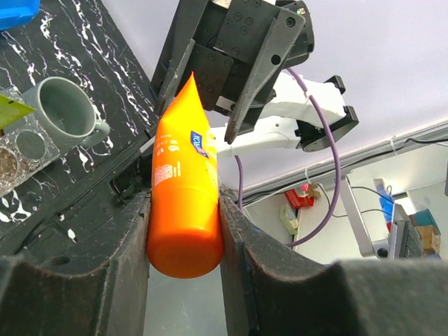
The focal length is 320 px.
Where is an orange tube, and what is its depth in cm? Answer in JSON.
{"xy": [185, 232], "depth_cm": 11.3}
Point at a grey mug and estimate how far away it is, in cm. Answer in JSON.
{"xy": [65, 113], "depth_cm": 49.9}
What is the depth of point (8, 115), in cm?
30.9
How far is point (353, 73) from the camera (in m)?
0.721
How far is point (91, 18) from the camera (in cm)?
74.0
